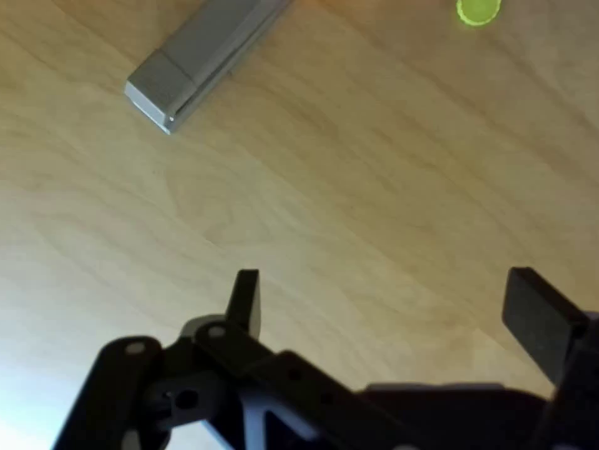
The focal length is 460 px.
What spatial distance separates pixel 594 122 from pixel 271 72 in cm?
26.4

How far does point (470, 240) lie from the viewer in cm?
38.8

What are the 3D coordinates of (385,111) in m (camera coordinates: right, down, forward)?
(0.067, -0.088, 0.358)

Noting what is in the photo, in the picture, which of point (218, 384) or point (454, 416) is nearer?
point (454, 416)

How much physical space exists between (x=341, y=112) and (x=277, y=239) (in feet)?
0.371

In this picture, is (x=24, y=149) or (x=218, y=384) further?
(x=24, y=149)

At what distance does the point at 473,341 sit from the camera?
1.352 ft

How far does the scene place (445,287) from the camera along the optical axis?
15.62 inches

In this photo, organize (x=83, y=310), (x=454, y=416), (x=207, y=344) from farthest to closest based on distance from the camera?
(x=83, y=310)
(x=207, y=344)
(x=454, y=416)

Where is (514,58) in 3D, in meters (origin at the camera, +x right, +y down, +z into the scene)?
(0.167, -0.129, 0.357)

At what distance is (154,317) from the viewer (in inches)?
15.12

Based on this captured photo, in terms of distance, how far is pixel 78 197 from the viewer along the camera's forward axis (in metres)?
0.354

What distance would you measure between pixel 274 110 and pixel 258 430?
286mm

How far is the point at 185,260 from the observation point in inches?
14.75

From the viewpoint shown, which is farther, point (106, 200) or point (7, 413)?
point (7, 413)

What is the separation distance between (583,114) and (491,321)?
188 mm

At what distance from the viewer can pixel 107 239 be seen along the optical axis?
1.196ft

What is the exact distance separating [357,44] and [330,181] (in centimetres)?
10.5

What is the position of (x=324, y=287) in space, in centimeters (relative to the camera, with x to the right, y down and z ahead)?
(2.1, 5.3, 38.9)

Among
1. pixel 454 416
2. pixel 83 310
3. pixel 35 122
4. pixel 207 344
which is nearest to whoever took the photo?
pixel 454 416

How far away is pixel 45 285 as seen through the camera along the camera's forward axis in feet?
1.211

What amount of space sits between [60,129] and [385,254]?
272 millimetres

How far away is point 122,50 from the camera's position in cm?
33.3
